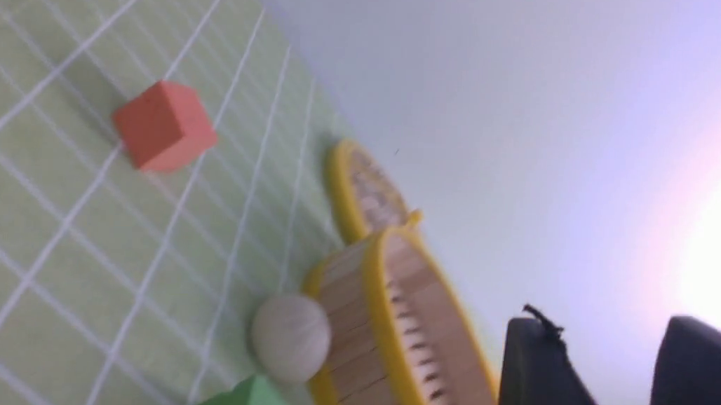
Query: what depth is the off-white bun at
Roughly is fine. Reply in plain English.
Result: 363 mm, roughly.
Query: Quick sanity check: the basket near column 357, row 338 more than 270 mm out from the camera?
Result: yes
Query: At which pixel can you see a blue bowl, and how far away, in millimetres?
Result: I don't see any blue bowl in this image.
